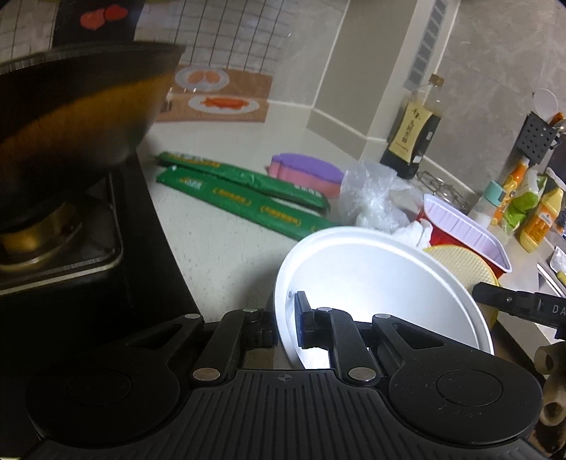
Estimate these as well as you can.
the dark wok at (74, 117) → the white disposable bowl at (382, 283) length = 22.2 cm.
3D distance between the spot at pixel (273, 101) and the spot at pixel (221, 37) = 21.0 cm.
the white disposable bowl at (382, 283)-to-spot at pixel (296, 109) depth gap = 41.9 cm.
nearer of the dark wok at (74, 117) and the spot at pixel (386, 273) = The dark wok at (74, 117).
